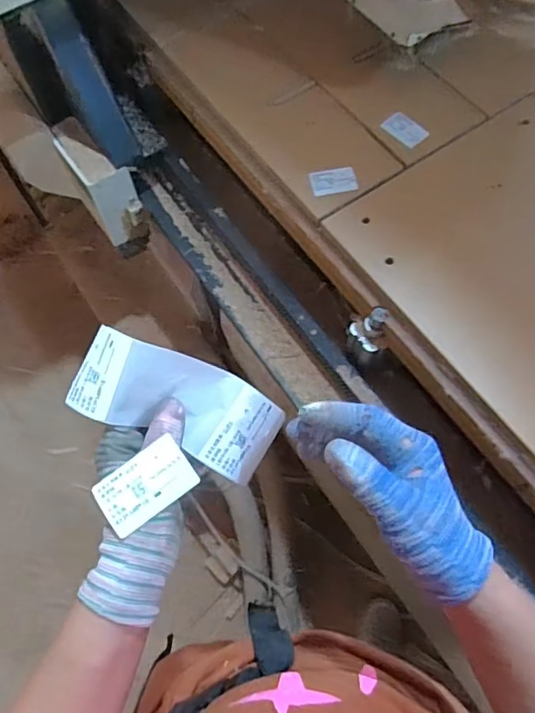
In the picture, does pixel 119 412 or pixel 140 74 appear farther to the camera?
pixel 140 74

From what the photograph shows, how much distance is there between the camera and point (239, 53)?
82.2cm

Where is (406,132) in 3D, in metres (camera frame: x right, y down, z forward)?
(0.194, -0.314, 0.757)

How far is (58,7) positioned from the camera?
76.6cm

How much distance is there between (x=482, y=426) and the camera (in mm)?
617

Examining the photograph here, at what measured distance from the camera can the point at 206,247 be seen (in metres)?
0.897

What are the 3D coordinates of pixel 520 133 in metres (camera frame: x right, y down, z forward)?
(0.343, -0.303, 0.732)

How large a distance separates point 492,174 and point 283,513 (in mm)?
773

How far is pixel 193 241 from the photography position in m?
0.902

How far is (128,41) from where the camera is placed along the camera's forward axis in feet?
3.013

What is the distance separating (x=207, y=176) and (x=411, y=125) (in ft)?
1.349

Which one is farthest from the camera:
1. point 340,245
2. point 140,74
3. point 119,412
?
point 140,74

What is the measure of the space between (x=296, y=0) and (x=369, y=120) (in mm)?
397

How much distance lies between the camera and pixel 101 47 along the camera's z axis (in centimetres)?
95.5

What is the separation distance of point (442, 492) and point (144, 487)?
0.599ft

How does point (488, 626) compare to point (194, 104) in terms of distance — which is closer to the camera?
point (488, 626)

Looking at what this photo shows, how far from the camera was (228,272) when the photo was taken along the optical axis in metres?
0.875

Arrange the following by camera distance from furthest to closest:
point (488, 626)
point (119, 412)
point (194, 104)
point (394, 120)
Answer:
point (194, 104)
point (394, 120)
point (119, 412)
point (488, 626)

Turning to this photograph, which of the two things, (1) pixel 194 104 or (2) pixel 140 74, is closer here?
(1) pixel 194 104

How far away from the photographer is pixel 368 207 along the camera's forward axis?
71.6cm

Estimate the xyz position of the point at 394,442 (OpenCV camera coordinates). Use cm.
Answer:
(7.8, 5.3, 33.6)

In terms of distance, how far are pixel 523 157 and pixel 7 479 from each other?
134.0 cm

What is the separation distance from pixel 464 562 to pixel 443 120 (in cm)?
64.8
